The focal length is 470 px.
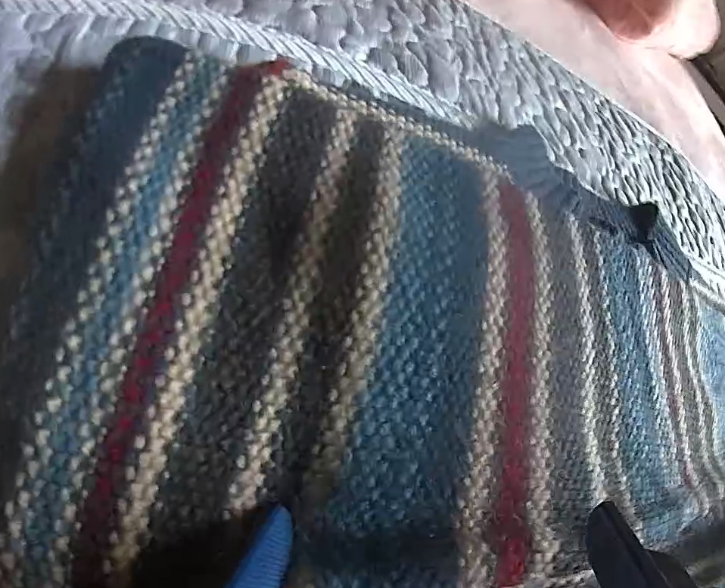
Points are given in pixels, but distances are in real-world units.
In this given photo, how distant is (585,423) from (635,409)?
0.136 feet

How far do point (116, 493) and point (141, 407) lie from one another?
0.062ft

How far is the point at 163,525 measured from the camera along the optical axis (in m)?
0.082

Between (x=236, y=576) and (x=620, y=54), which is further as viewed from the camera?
(x=620, y=54)

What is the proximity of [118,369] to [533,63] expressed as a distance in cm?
27.1

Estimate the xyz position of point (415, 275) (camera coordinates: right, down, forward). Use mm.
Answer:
(15, -5, 134)

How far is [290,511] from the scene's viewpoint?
3.81 inches

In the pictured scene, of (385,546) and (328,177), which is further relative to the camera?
(328,177)

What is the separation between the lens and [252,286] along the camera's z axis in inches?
4.38

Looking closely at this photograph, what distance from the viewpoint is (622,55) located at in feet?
1.382

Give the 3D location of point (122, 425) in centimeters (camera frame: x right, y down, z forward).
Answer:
(-5.1, 2.4, 8.5)

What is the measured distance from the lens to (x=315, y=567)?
92 millimetres

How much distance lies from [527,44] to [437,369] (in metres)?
0.246

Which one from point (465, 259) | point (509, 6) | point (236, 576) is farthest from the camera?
point (509, 6)

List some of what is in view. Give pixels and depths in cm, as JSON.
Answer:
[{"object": "knitted sweater", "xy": [365, 324], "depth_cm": 12.1}]

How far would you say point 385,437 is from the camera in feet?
0.367

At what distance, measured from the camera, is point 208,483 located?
0.295 ft

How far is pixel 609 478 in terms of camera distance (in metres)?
0.149
